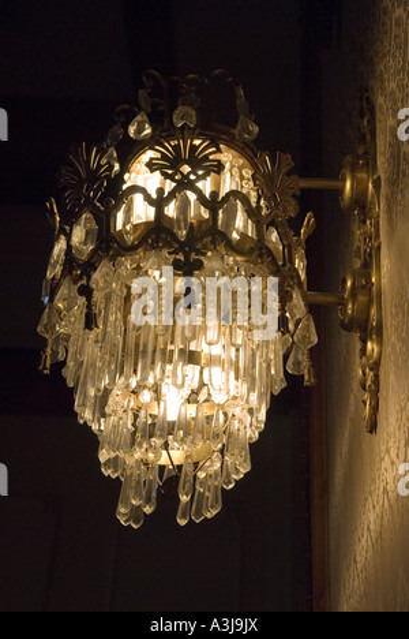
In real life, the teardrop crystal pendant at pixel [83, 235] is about 4 centimetres long.
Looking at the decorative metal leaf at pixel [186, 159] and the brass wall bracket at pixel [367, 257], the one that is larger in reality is the brass wall bracket.
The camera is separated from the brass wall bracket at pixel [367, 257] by 131 centimetres.
